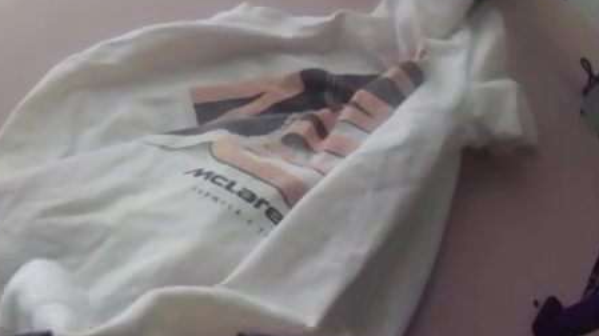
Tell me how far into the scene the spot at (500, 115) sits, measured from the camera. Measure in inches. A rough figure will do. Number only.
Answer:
16
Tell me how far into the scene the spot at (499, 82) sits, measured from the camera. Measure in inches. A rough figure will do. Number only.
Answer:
16
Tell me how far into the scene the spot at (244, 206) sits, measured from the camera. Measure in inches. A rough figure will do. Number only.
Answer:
11
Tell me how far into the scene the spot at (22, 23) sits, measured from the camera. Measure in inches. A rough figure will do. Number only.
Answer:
15
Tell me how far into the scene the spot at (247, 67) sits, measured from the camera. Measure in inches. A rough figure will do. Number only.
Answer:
16
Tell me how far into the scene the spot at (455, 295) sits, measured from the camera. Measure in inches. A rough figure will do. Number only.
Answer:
14
